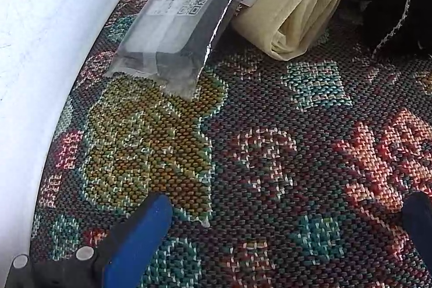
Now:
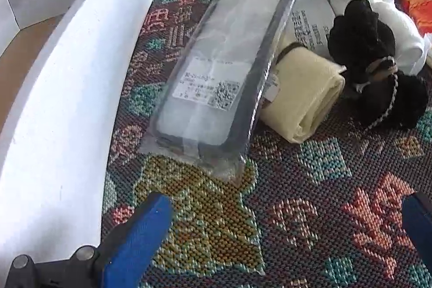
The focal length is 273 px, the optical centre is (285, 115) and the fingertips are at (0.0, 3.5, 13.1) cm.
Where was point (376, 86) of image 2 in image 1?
out of view
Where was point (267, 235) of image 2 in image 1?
[223, 172]
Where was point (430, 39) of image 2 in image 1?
out of view
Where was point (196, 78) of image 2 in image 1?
out of view
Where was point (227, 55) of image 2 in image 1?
out of view
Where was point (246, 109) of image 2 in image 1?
[216, 12]
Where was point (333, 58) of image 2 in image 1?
out of view
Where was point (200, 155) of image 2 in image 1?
[159, 68]
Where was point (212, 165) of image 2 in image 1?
[169, 78]
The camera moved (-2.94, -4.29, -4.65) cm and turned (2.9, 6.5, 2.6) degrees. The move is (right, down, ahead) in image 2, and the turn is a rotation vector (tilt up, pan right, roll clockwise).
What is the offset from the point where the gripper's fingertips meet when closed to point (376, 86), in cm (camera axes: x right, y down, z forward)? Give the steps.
Match in image 1: out of view, so can't triangulate
Estimated depth: about 19.5 cm
Right of the camera: about 6.8 cm
Down from the camera: about -2.1 cm
From the fingertips = (right, down, depth) - fingertips = (6.8, -2.1, 19.5) - (0.0, 3.5, 13.1) = (6.8, -5.6, 6.4) cm
Between the fingers? no
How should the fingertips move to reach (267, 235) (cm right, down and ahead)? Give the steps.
Match in image 1: (223, 172)
Lens distortion: large, but it mostly cancels out here
Without the rotation = (223, 172) rotated by (-2.9, -6.5, -2.6) degrees = (192, 192)
Parallax in x = 192 - 267 = -75 px
Pixels from centre = 192 - 285 = -93 px
Depth = (focal length * move right - pixels from centre * move ahead) / parallax = (273 * (-2.94) - (-93) * (-4.65)) / (-75) = (-802.62 - 432.45) / (-75) = -1235.07 / (-75) = 16.5 cm
Right of the camera: about -1.2 cm
Down from the camera: about 7.8 cm
From the fingertips = (right, down, depth) - fingertips = (-1.2, 7.8, 16.5) - (0.0, 3.5, 13.1) = (-1.2, 4.3, 3.4) cm
Between the fingers? no
